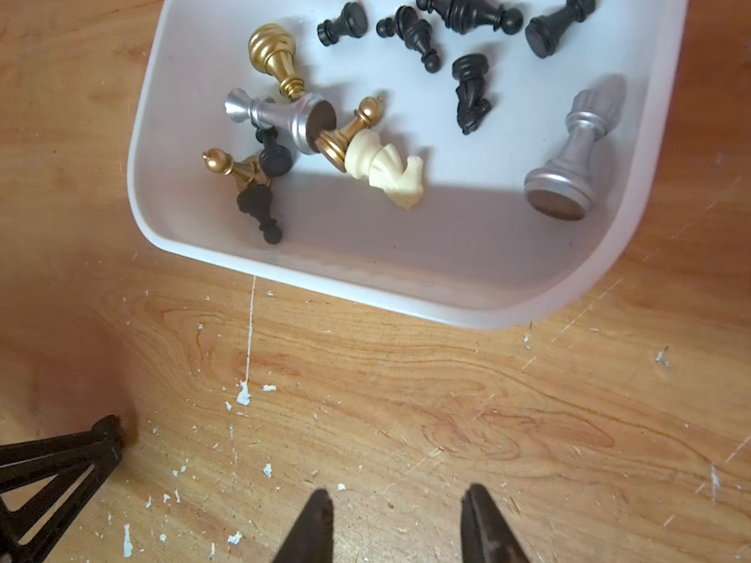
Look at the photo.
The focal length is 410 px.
Please tell me how far I should go up or down in the gripper frame to center on the black pawn @ (544,30). Give it in millimeters.
=> Up: 98 mm.
Please tell me how far I should go up or down in the gripper frame to center on the brown pawn @ (333,141). Give it in millimeters.
=> Up: 50 mm.
Checking alignment with the black pawn @ (544,30): does the arm go left or right?
=> Right.
